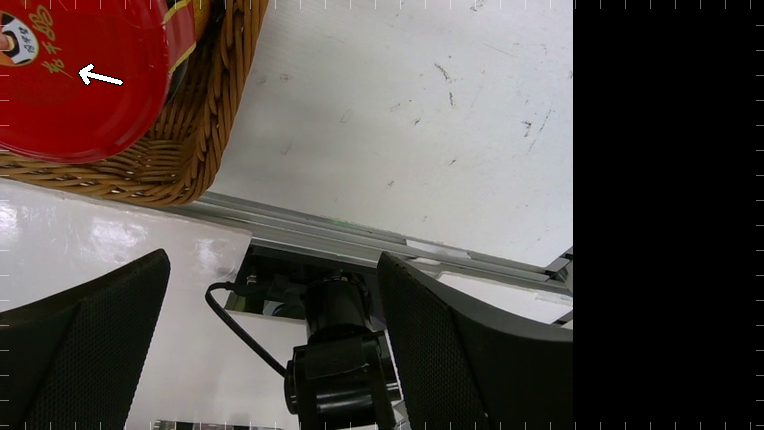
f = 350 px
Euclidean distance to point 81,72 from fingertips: 0.10 metres.
